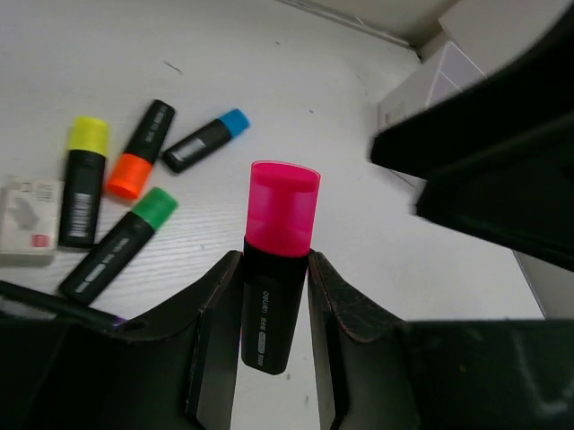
Input: How far does the pink cap at pixel <282, 210> lie from the point of view of this shot?
Output: 125 millimeters from the camera.
Input: Which one's nearer, the spot at pixel <490, 247> or the spot at pixel <31, 202>?
Output: Closer: the spot at pixel <31, 202>
Input: Please tell me the depth of the spot at pixel <15, 244> as seen from the camera.
Output: The depth is 217 millimeters.
Input: How much distance separates the camera from the spot at pixel <343, 299>?
Output: That's 91 millimeters.
Input: So how far away from us is the spot at pixel <442, 182> in this picture?
Output: 88 millimeters, roughly.
Input: Which is at less depth: the spot at pixel <250, 156> or the spot at pixel <560, 299>?
Output: Should be the spot at pixel <250, 156>.
